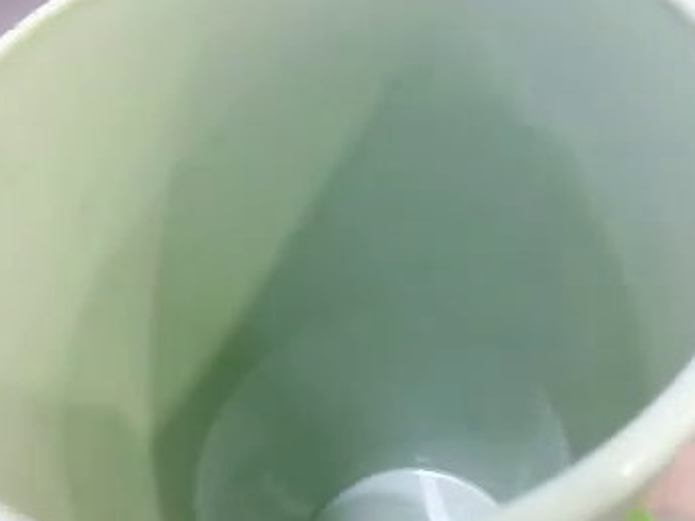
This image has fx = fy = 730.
Between point [328, 416] and point [82, 222], the object deeper in the scene is point [328, 416].
Between point [556, 26] and point [232, 264], the object deeper in the scene is point [232, 264].
Between point [536, 206] and point [694, 298], the object deeper in the scene is point [536, 206].
The photo places point [78, 82] at a depth of 10.0 cm.
